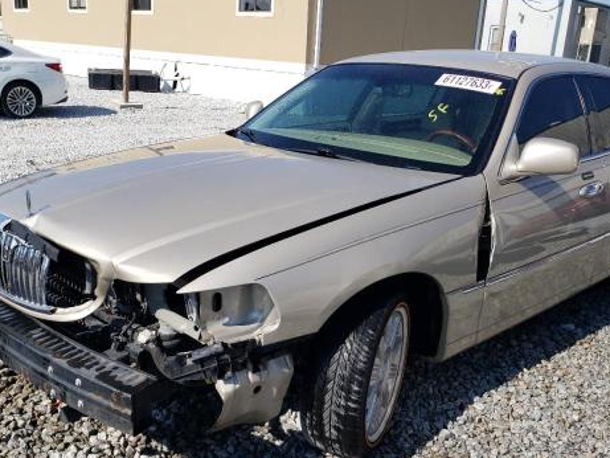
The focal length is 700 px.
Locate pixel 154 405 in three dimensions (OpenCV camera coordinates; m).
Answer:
(-0.51, 0.60, 2.40)

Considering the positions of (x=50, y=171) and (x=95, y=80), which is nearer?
(x=50, y=171)

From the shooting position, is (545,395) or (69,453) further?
(545,395)

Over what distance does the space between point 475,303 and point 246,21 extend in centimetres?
1720

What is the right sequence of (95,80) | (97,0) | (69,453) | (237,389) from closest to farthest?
(237,389), (69,453), (95,80), (97,0)

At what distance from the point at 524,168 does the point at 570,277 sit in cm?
103

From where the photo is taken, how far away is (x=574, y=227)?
387 cm

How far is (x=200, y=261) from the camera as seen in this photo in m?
2.44

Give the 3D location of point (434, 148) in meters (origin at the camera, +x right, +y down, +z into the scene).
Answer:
(0.65, -0.40, 3.51)

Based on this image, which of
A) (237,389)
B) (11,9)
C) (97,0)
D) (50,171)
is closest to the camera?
(237,389)

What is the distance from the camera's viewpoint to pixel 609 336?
449 cm

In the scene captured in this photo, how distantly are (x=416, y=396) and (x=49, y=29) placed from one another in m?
26.5

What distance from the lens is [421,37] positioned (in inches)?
827

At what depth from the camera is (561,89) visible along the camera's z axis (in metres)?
3.99

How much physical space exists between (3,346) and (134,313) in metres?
0.65

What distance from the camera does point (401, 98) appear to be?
3.90 metres

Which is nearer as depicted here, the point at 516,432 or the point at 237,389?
the point at 237,389

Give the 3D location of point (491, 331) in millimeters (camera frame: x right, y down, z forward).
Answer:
(955, 524, 3524)

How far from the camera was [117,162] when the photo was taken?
11.7 ft

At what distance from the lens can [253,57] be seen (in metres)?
19.3

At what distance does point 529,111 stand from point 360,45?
53.5 feet

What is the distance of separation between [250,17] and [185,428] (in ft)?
56.6

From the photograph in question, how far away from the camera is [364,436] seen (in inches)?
113
